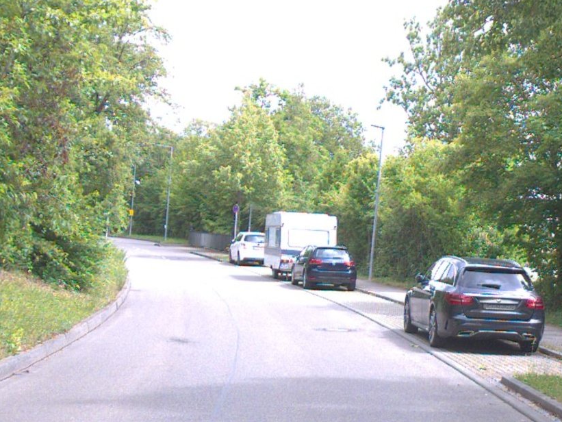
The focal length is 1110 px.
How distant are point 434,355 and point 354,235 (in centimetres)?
3477

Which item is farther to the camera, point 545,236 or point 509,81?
point 545,236

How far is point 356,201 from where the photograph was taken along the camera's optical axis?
49.1m

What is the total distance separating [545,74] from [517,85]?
1445 centimetres

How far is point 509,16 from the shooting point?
11040mm

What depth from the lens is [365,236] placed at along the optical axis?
51.2 metres

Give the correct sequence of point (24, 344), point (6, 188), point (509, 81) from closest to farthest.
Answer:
point (6, 188) < point (24, 344) < point (509, 81)

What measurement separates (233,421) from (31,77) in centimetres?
550

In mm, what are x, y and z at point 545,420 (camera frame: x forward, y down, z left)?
(10214, 1889, -2498)

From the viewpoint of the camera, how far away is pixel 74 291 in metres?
24.0

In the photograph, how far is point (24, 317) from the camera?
17.0m

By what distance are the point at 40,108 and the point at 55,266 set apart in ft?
33.7

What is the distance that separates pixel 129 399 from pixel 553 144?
16.1m

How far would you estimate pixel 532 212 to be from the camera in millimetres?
26921

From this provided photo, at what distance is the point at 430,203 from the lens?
121 feet

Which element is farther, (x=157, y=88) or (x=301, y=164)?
(x=301, y=164)

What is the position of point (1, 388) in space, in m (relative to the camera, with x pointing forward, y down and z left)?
(12.33, 1.85, 3.03)

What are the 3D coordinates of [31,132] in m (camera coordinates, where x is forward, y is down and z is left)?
(14.45, -0.94, 3.14)

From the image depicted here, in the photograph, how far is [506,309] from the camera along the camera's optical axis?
56.3 feet

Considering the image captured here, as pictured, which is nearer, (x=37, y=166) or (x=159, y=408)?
(x=159, y=408)

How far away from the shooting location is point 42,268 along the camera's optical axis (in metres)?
24.8

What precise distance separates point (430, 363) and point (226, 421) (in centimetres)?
601

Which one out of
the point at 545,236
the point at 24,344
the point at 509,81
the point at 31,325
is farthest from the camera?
the point at 545,236
